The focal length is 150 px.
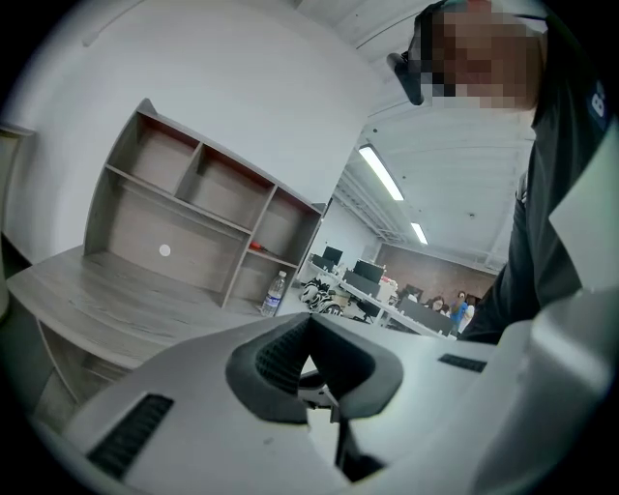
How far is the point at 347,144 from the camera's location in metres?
0.803

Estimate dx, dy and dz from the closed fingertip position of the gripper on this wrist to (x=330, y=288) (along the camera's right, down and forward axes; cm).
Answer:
(48.3, 93.2, 325.8)

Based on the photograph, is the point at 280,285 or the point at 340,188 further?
the point at 340,188

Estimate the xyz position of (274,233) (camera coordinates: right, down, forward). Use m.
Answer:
(-0.171, -0.066, 0.692)

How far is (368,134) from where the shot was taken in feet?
5.784

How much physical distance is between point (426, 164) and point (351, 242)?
306.7 centimetres

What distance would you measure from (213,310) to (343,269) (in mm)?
2931

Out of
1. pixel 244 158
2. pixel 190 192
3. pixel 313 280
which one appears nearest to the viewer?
pixel 190 192

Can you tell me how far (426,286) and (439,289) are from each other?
0.399 m

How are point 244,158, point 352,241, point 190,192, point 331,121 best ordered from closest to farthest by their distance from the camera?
point 190,192 → point 244,158 → point 331,121 → point 352,241

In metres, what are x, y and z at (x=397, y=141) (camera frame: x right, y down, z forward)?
(1.246, -1.491, 1.611)

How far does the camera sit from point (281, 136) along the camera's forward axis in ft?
1.946

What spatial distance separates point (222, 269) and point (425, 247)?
17.009 feet

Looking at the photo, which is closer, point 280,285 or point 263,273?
point 280,285

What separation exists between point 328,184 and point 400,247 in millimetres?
4747

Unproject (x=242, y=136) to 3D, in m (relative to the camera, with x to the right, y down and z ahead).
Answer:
(-0.288, -0.474, 0.506)

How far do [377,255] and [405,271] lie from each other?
3.993 ft

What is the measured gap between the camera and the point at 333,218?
4035 millimetres

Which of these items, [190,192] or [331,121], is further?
[331,121]

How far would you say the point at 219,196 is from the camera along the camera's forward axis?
0.528 m

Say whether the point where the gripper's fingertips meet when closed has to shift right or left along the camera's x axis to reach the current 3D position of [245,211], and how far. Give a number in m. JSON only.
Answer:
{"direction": "left", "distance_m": 0.289}

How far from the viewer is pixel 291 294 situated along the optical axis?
3.015 m

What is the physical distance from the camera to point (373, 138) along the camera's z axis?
5.835 ft

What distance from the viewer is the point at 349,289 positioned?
267.0 centimetres

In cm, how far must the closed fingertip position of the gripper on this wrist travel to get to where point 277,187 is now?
51.7

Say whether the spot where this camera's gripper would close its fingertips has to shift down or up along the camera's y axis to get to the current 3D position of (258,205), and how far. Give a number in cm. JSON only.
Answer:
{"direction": "up", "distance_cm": 23.3}

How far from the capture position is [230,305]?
22.17 inches
